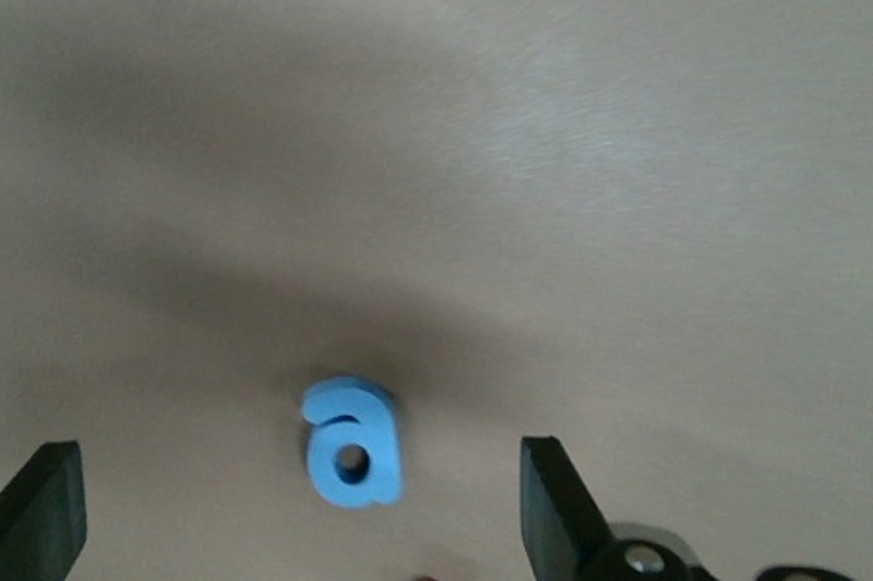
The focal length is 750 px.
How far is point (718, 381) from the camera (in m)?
0.199
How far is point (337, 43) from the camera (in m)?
0.188
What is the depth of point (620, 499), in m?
0.203
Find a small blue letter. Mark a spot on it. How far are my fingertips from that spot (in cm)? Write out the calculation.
Where the fingertips would meet: pixel (302, 451), depth: about 16.4 cm
Small blue letter: pixel (350, 412), depth: about 19.4 cm
Forward = object depth - fingertip depth = 19.4 - 16.4 = 3.0 cm
Right of the fingertips: about 1.1 cm
Down from the fingertips: about 0.1 cm
Straight-line distance = sqrt(forward^2 + right^2 + down^2) = sqrt(3.0^2 + 1.1^2 + 0.1^2) = 3.2 cm
